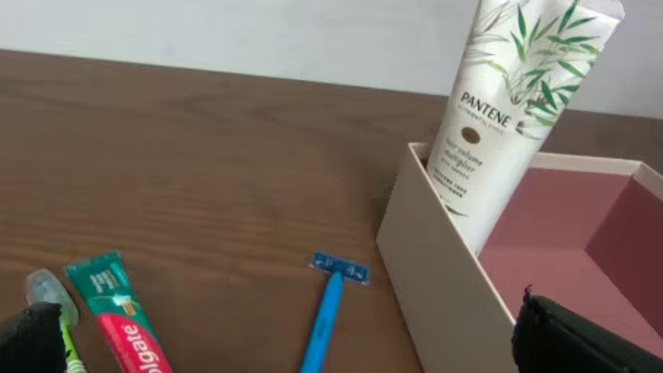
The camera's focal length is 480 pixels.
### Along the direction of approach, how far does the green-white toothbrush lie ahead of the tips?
about 12.9 centimeters

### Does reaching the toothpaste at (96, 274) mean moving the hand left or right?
left

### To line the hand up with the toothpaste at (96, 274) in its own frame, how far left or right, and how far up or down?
11.3 centimeters left / 12.0 centimeters down

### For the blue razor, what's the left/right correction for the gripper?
4.2 centimeters right

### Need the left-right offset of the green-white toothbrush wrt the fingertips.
12.9 centimeters left

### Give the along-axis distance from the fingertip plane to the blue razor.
about 19.5 centimeters

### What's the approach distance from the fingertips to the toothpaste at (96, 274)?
about 15.7 centimeters

